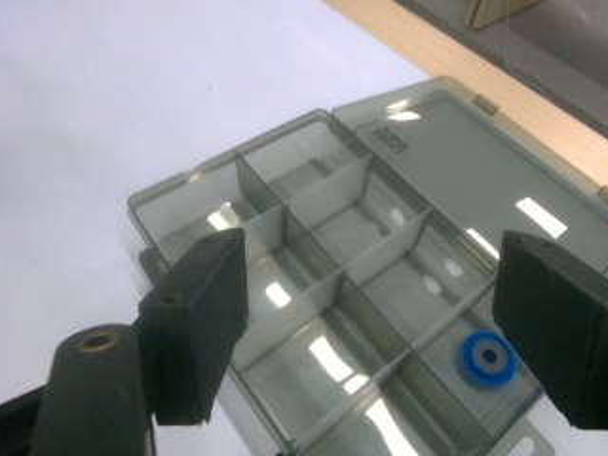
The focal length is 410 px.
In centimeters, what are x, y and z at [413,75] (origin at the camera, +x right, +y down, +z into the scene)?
(9.6, -13.4, 35.6)

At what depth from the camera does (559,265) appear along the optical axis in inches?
3.03

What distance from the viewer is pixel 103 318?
0.225m

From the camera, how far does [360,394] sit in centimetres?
18.4

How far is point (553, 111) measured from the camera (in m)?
0.366

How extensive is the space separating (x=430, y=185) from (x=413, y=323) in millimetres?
101

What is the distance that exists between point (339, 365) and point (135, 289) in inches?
4.69

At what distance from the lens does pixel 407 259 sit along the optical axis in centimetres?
24.7

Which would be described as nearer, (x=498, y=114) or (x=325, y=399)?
(x=325, y=399)

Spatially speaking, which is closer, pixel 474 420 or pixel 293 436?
pixel 474 420

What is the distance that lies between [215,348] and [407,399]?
15.5 centimetres

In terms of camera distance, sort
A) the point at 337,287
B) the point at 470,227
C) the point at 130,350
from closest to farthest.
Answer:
the point at 130,350 → the point at 337,287 → the point at 470,227

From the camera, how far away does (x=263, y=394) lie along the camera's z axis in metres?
0.205

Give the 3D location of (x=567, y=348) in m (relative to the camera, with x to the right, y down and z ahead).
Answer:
(0.048, 0.022, 0.071)

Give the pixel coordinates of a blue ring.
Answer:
[487, 360]

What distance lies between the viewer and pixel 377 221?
0.263 meters

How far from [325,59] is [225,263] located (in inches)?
12.57

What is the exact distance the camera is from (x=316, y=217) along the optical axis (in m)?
0.251
